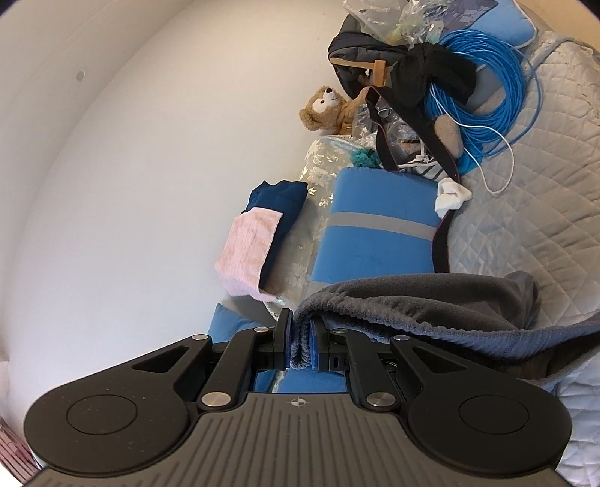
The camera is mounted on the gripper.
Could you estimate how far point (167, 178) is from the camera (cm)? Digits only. 109.2
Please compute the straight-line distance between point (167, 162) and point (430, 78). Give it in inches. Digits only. 42.5
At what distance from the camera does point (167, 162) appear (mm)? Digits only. 1108
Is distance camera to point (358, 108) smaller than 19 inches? No
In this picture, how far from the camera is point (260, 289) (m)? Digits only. 0.777
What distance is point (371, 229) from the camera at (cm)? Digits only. 72.8
